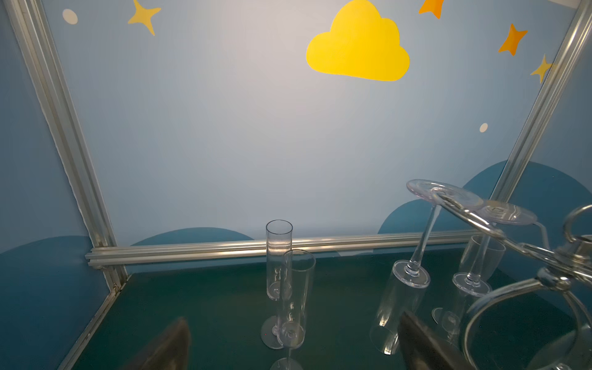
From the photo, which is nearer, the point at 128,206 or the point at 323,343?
the point at 323,343

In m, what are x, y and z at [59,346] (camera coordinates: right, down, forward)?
(-0.452, 0.251, 0.401)

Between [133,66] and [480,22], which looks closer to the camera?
[133,66]

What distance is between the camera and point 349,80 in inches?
18.73

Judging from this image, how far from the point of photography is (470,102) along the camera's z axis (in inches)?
21.93

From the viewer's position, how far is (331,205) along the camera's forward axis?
60.4 centimetres

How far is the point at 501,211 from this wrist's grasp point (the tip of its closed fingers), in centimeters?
31.5

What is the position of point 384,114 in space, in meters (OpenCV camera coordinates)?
(0.236, -0.216, 0.524)

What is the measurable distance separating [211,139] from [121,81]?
0.181 m

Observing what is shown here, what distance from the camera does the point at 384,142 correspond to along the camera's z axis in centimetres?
55.6

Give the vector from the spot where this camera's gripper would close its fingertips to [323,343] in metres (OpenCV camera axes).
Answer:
(0.069, 0.214, 0.339)

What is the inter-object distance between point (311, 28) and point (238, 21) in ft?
0.475

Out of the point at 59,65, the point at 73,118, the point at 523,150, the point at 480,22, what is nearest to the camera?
the point at 59,65

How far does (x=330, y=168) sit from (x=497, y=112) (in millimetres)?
501

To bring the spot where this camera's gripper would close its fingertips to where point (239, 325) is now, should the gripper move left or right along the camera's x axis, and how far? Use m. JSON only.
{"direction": "left", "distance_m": 0.113}

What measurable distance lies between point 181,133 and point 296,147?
262 mm

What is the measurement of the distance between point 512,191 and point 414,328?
2.959 feet

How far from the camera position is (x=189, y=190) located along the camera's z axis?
1.662 ft

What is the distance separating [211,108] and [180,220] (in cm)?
26.8

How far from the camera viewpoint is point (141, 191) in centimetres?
48.6

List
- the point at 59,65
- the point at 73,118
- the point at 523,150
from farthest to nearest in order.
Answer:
the point at 523,150 → the point at 73,118 → the point at 59,65

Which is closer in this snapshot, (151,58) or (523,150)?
(151,58)

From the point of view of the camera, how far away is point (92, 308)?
1.587ft

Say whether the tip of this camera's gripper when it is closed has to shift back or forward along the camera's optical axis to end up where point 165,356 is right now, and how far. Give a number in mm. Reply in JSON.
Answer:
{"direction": "back", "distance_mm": 27}

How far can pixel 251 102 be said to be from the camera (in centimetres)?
45.5

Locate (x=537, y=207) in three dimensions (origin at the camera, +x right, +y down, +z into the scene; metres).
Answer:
(0.746, -0.001, 0.628)

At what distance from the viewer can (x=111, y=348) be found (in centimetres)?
39.4
